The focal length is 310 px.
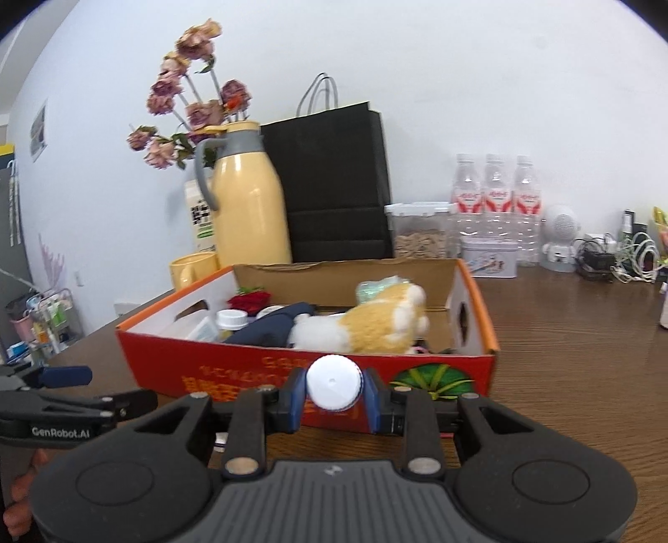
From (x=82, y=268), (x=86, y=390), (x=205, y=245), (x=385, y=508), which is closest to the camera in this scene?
(x=385, y=508)

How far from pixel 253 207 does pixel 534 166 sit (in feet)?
1.88

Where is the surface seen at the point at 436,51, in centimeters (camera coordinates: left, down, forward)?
(-21.9, -53.9, 48.1)

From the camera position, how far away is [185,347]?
0.728ft

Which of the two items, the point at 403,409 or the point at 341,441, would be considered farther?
the point at 341,441

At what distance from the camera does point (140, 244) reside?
3.207 ft

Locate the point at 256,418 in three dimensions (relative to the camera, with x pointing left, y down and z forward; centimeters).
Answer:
(2.1, 3.1, 7.7)

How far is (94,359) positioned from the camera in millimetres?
349

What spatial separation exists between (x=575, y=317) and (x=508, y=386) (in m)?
0.20

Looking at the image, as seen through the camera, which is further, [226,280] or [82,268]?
[82,268]

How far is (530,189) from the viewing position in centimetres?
49.6

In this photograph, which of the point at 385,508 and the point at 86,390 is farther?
the point at 86,390

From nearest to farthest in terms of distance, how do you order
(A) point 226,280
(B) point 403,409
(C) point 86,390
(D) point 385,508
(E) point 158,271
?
(D) point 385,508, (B) point 403,409, (C) point 86,390, (A) point 226,280, (E) point 158,271

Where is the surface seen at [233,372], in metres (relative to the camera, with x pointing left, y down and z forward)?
(0.075, 0.052, 0.217)

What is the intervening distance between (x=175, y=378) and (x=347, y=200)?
0.45m

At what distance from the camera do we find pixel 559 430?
0.17 metres

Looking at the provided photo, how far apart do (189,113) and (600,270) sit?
883 mm

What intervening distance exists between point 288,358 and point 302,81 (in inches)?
27.31

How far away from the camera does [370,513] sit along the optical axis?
0.144 feet

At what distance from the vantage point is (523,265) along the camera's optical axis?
1.822 feet

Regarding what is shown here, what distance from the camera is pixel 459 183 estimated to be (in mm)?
569

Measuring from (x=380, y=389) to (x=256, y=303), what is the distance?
1.083 feet

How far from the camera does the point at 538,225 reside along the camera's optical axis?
51.2 centimetres
